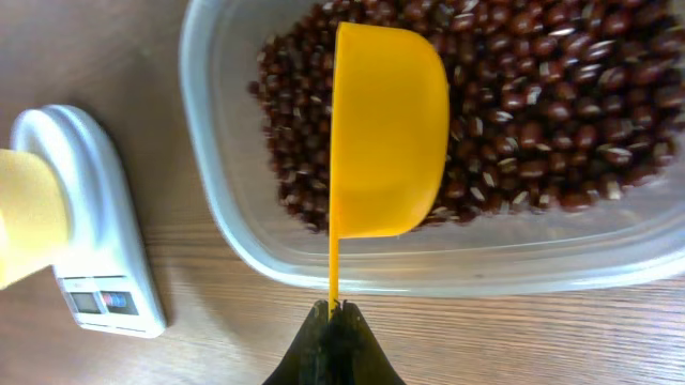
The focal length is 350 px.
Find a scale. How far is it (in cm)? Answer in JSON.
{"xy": [101, 271], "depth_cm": 31.3}
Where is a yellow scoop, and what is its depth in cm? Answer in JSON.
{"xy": [391, 99], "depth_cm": 9.6}
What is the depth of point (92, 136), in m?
0.289
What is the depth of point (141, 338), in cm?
34.2
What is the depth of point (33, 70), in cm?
37.4
